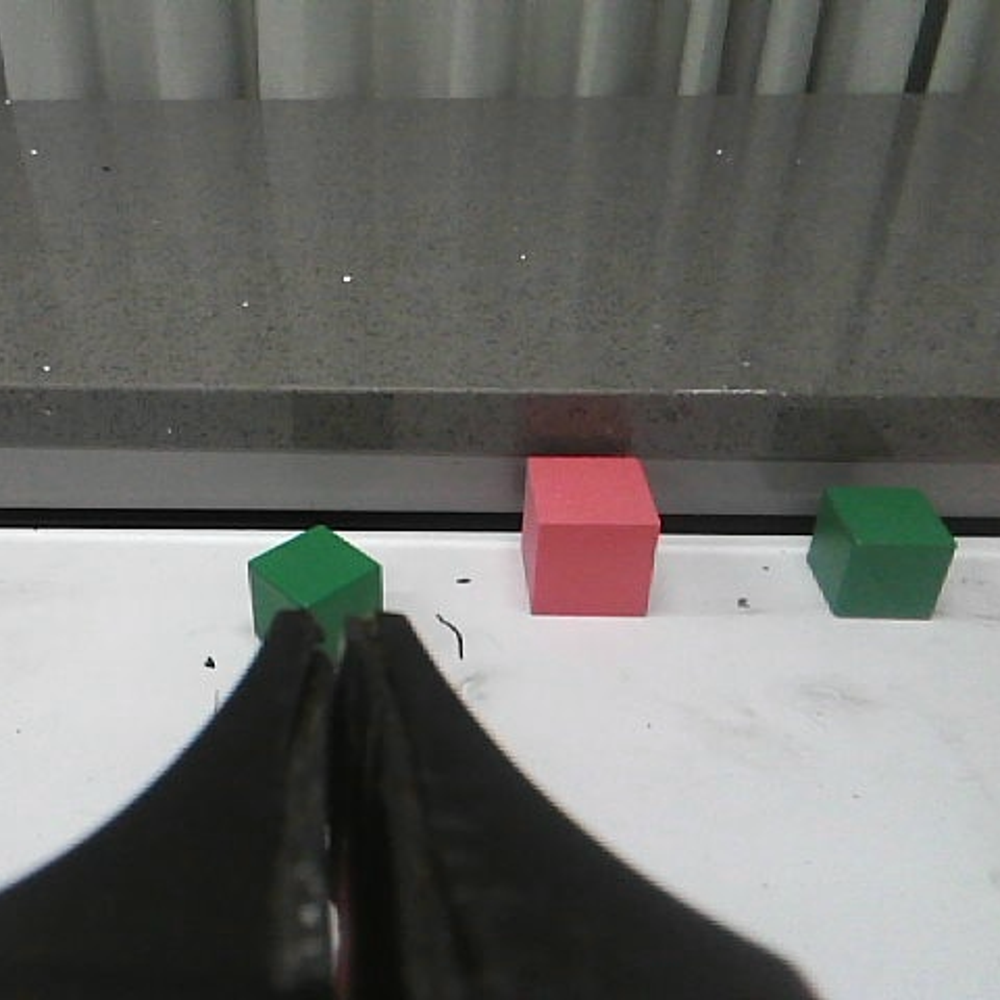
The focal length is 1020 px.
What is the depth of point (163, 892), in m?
0.062
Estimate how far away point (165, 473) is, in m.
0.592
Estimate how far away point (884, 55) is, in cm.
103.4
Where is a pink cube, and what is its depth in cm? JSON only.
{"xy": [588, 519], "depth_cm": 50.2}
